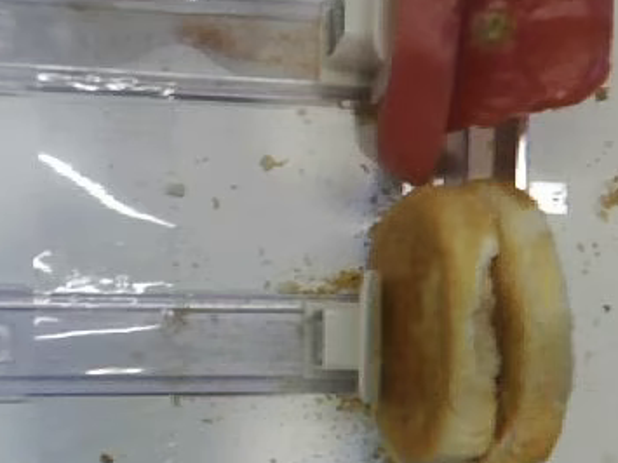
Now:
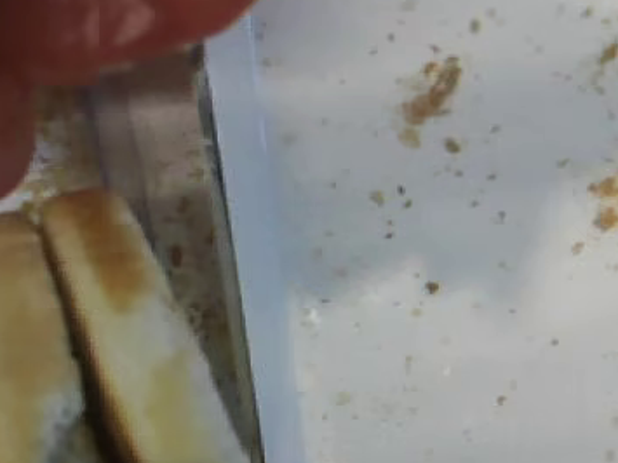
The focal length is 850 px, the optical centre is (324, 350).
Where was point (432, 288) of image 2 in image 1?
[606, 308]
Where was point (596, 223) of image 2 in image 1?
out of view
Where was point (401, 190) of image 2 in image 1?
[594, 245]
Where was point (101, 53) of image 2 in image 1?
[517, 108]
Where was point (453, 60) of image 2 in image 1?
out of view
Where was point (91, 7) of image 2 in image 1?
[515, 87]
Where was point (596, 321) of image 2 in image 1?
out of view
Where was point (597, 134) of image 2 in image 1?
out of view
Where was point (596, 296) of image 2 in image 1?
out of view
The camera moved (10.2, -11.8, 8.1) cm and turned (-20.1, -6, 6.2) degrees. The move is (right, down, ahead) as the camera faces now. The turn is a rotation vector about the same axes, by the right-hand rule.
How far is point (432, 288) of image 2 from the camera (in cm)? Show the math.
In image 1: (606, 308)
Lens distortion: small
Corrected for the turn = (606, 308) rotated by (20.1, 6, -6.2) degrees = (717, -60)
Shift in y = -60 - 288 = -348 px
Pixels from centre = -60 - 350 = -410 px
Depth = (focal length × move down - pixels from centre × move ahead) / shift = (850 × (-11.8) - (-410) × 8.1) / (-348) = (-10030 - (-3321)) / (-348) = -6709 / (-348) = 19.3 cm
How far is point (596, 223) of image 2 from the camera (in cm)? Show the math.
In image 1: out of view, so can't triangulate
Depth by eye ≈ 19.0 cm
